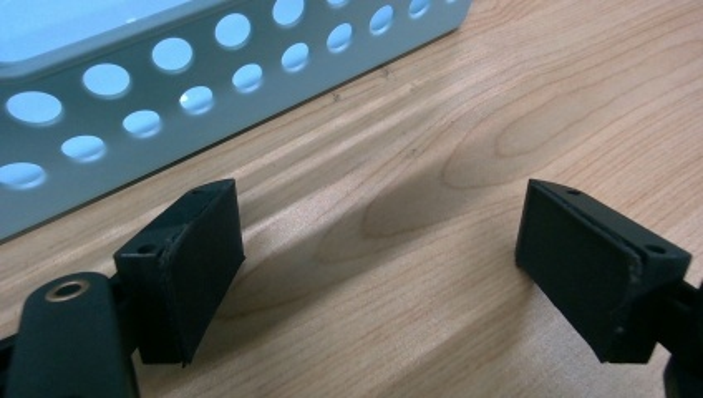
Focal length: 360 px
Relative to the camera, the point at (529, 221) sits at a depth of 8.2 cm.
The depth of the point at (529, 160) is 11.4 cm.
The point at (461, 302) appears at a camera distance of 9.4 cm.
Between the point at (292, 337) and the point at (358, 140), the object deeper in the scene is the point at (358, 140).
